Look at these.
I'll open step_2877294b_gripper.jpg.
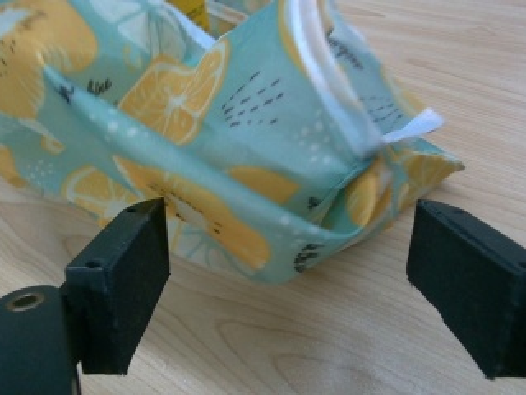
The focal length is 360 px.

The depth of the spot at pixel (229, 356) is 15.0 cm.
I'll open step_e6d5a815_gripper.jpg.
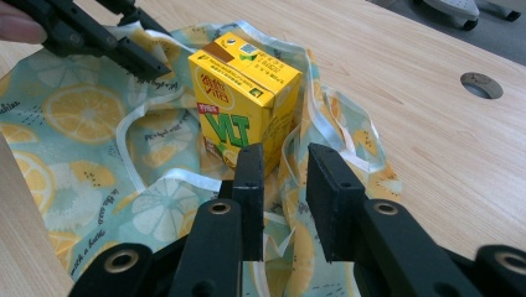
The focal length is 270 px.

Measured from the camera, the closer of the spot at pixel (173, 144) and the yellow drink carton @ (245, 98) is the yellow drink carton @ (245, 98).
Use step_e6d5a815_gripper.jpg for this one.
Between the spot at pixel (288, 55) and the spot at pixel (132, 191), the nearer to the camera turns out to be the spot at pixel (288, 55).
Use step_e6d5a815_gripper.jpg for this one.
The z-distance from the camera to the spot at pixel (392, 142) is 27.8 cm.
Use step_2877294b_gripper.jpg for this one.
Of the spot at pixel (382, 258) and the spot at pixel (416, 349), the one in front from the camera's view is the spot at pixel (416, 349).
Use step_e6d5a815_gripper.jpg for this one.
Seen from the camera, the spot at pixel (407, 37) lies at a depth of 38.9 cm.
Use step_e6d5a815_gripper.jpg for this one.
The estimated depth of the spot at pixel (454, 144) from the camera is 28.2 cm.
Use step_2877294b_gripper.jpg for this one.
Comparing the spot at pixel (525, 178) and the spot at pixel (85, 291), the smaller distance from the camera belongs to the spot at pixel (85, 291).
